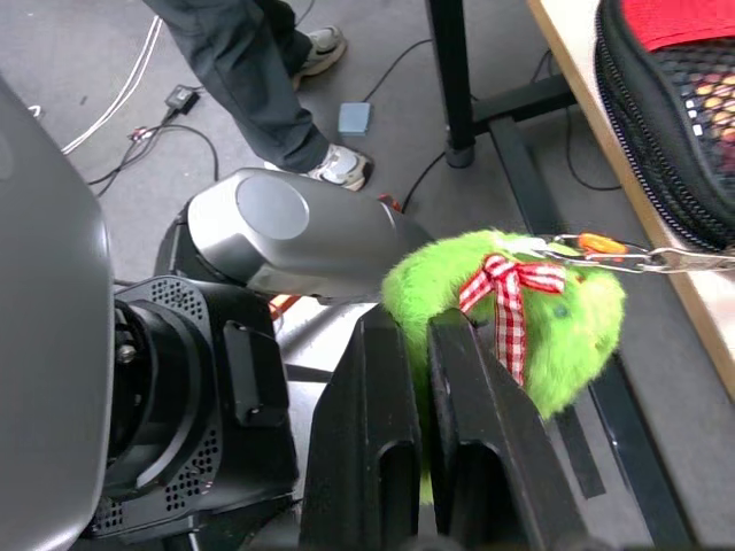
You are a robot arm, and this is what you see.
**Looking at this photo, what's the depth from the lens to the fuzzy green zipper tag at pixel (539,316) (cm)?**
approx. 9.9 cm

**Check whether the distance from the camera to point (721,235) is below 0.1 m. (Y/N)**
N

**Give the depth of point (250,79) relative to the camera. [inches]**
approx. 32.9 in

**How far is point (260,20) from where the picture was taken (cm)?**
approx. 78.4 cm

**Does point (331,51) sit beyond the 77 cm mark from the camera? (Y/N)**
Y

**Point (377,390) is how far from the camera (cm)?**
approx. 6.8 cm

